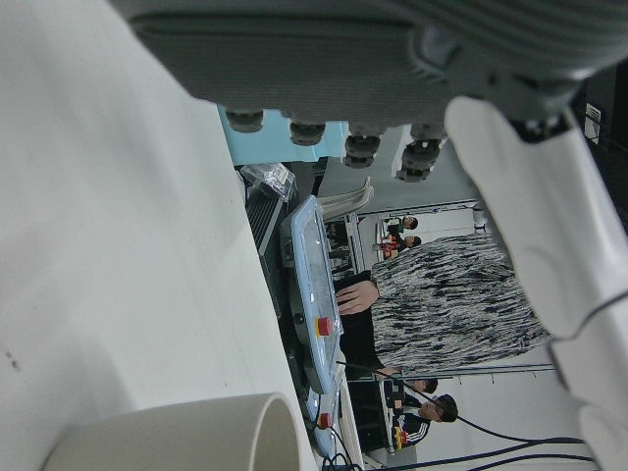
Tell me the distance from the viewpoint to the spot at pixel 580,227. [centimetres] 7.8cm
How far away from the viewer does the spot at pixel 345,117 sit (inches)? 3.8in
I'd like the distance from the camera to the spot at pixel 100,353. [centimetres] 25.3cm
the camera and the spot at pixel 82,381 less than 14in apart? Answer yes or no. yes
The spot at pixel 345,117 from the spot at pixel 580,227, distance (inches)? 1.9in
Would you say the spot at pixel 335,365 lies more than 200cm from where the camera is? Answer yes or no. no
